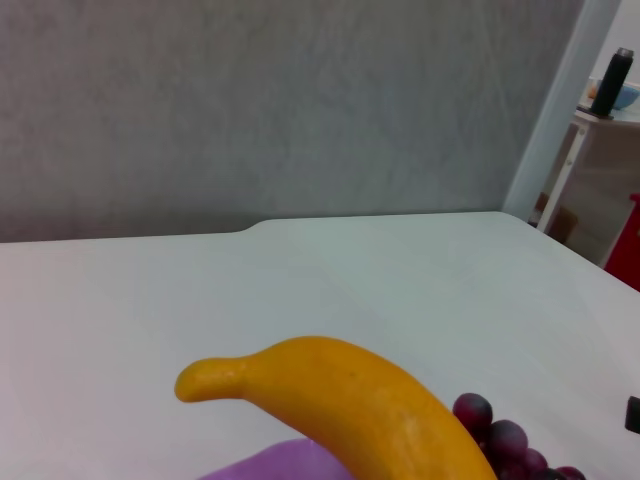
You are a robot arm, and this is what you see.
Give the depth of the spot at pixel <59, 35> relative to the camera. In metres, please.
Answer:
Estimated at 0.445m.
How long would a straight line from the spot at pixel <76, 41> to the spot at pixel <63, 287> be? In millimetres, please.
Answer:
~181mm
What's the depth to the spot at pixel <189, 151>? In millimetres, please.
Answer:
It's about 548mm away.
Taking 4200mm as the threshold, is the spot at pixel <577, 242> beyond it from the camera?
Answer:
no
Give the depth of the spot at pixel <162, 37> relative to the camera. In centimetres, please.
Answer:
Looks like 48.3cm.
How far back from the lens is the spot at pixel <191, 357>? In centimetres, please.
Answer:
It's about 40.1cm away.
